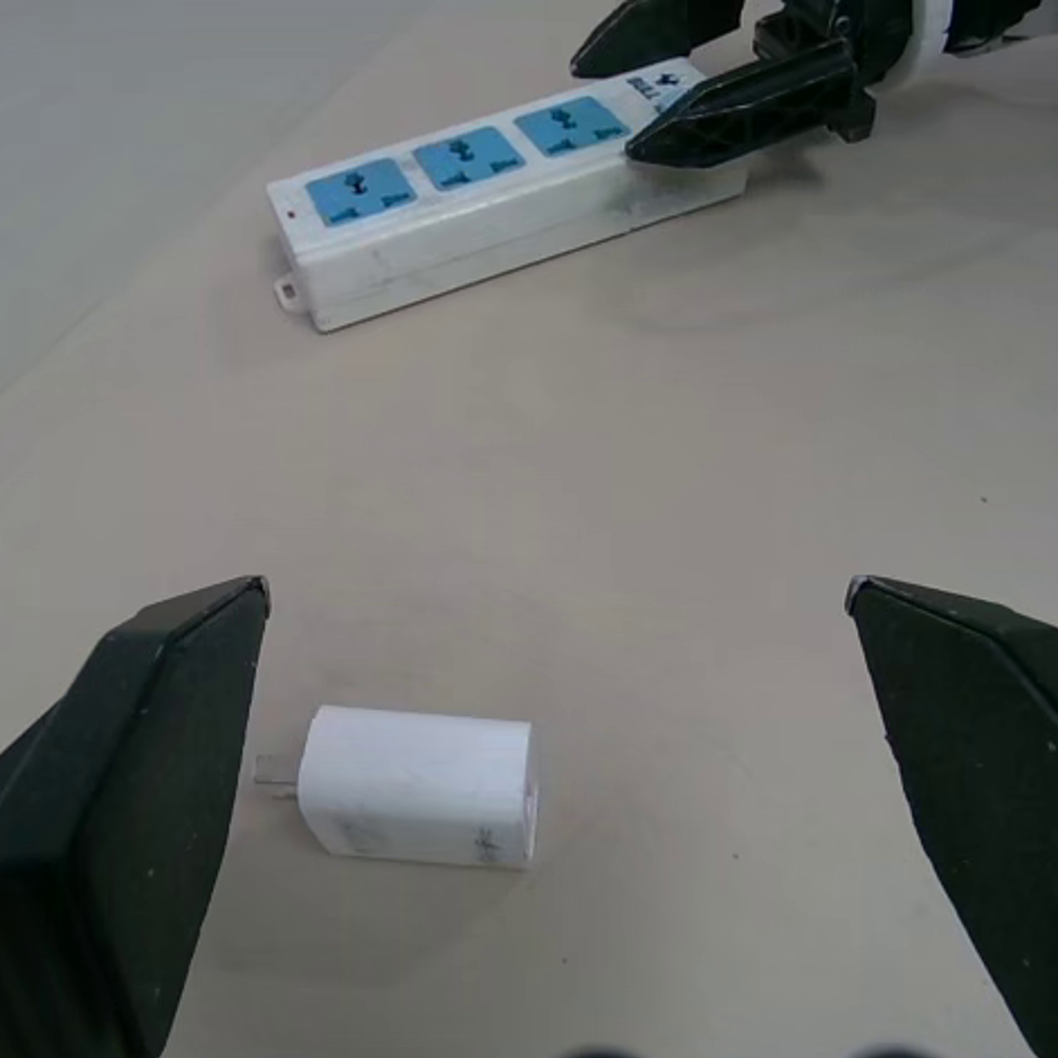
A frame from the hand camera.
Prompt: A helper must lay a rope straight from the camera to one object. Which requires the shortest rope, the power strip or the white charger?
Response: the white charger

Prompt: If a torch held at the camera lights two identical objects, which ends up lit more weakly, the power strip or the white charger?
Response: the power strip

